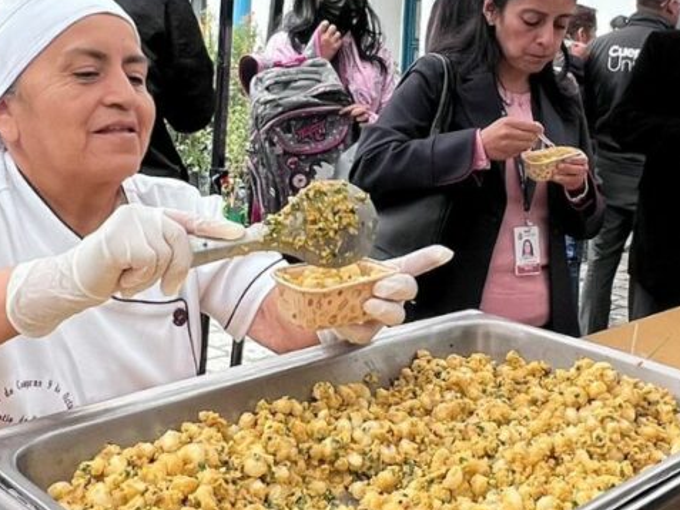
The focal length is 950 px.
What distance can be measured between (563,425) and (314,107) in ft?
6.56

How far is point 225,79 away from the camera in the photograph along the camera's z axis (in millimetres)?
3595

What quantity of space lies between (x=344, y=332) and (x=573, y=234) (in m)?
1.23

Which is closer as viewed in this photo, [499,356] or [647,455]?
[647,455]

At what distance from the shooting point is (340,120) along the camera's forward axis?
10.8 ft

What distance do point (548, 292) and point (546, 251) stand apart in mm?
114

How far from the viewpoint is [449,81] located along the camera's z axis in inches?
103

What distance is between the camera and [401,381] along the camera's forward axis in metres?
1.61

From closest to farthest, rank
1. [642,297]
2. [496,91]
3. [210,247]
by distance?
[210,247], [496,91], [642,297]

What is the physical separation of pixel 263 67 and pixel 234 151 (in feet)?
14.1

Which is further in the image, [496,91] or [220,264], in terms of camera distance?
[496,91]

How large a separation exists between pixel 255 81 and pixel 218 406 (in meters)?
2.20

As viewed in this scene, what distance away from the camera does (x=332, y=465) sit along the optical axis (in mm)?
1335

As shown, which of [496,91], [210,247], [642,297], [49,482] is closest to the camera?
[49,482]

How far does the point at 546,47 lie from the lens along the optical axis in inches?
98.3

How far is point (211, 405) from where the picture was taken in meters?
1.38

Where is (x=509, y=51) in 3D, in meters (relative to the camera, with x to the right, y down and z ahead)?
(0.47, -0.56, 2.56)

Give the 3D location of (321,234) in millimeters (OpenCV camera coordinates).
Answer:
(-31, -36, 1607)

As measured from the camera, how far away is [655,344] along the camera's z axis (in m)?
2.42

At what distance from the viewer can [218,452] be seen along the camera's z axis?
1.25 m

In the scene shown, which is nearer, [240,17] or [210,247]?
[210,247]

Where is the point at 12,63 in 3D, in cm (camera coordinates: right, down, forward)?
(-52, -30, 151)

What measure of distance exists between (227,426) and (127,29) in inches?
26.8
